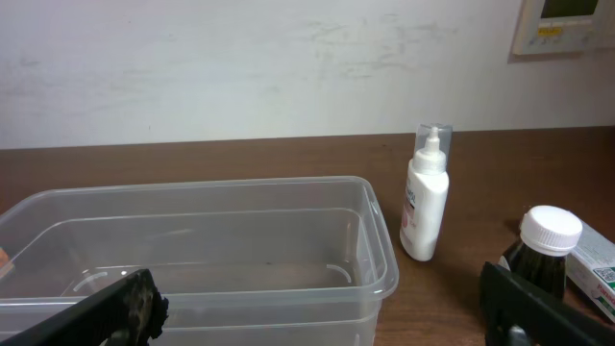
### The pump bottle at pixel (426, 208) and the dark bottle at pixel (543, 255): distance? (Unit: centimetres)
About 10.0 cm.

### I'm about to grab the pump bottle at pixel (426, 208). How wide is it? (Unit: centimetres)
About 3.7 cm.

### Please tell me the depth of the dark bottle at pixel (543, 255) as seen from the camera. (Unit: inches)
About 8.0 in.

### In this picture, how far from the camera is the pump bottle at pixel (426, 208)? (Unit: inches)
About 11.4 in.

